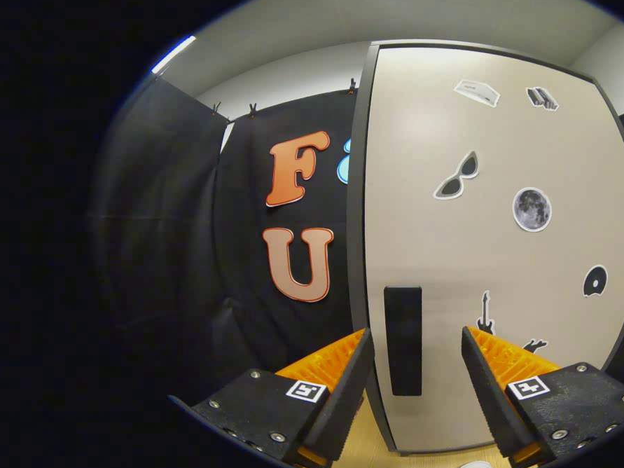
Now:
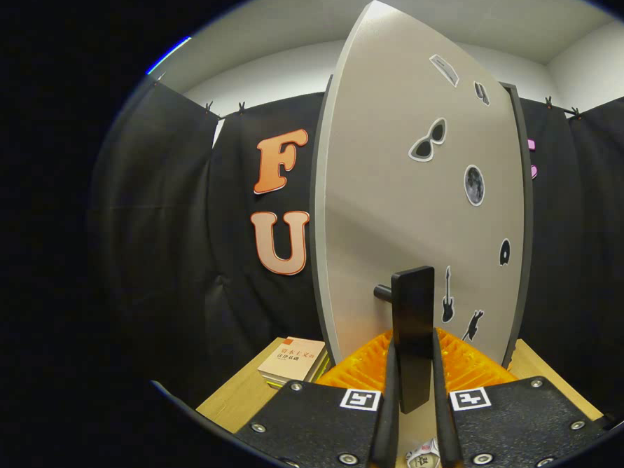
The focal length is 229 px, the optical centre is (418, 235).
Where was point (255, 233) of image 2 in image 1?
[268, 252]
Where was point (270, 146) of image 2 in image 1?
[285, 151]
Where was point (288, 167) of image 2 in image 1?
[306, 175]
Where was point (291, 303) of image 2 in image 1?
[311, 332]
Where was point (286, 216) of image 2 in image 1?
[305, 234]
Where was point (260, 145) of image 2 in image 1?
[273, 150]
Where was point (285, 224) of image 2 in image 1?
[303, 243]
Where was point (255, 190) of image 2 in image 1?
[268, 202]
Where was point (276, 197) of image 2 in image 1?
[292, 212]
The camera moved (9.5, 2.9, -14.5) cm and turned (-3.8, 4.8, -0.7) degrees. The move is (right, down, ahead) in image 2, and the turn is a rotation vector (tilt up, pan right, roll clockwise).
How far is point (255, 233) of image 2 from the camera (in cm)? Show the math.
Match in image 1: (268, 252)
Lens distortion: too large to triangulate
Depth: about 84.4 cm
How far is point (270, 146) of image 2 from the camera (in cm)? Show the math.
Match in image 1: (285, 151)
Lens distortion: too large to triangulate
Depth: about 82.5 cm
